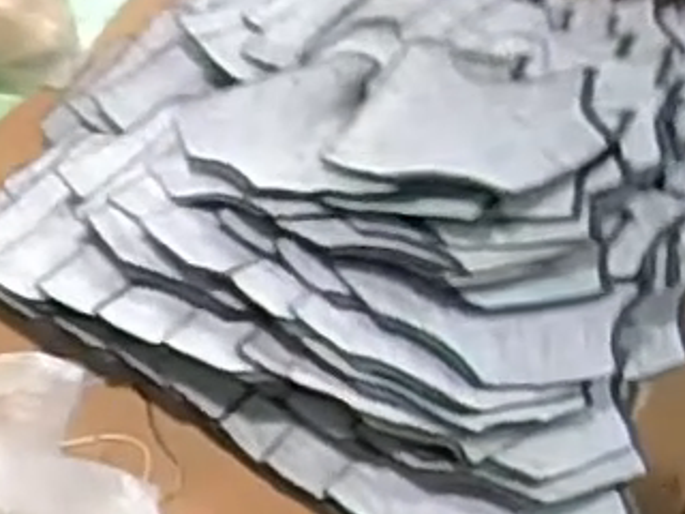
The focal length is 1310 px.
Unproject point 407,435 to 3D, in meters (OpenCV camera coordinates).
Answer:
(0.027, 0.076, 0.568)

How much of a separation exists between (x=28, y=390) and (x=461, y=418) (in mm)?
189

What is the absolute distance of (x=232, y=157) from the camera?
2.085ft

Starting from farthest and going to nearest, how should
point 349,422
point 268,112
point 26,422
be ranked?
point 268,112
point 349,422
point 26,422

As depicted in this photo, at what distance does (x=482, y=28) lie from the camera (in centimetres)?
69.5

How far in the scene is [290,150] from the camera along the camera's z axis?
24.59 inches

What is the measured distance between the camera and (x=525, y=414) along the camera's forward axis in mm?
595

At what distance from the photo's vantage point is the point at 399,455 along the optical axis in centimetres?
57.8

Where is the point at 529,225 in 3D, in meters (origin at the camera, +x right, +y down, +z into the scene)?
(0.085, -0.014, 0.617)

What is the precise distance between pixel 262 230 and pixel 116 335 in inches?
3.25

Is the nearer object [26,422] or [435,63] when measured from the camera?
[26,422]

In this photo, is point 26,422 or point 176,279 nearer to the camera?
point 26,422

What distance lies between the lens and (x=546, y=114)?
0.64 metres

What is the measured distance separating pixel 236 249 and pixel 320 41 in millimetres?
145

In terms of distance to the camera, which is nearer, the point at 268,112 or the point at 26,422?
the point at 26,422

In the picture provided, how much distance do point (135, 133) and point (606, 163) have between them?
9.25 inches

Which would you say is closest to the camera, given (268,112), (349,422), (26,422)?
(26,422)

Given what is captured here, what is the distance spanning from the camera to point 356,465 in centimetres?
57.7

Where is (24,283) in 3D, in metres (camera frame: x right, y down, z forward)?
(-0.147, 0.013, 0.599)

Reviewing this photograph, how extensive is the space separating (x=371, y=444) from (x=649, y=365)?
0.531 feet

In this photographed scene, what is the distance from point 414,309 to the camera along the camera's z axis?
60.0cm

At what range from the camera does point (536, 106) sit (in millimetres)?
646

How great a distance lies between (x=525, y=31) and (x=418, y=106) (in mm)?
91
